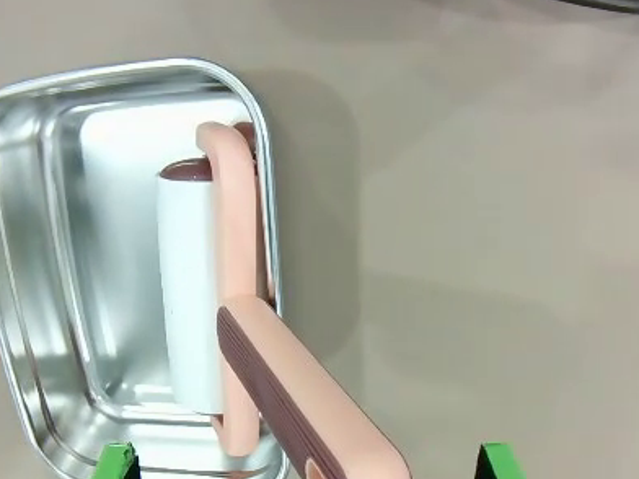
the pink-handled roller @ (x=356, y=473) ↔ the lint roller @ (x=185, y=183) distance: 5.1 inches
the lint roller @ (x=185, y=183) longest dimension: 4.0 inches
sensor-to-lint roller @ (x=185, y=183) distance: 8.2 inches
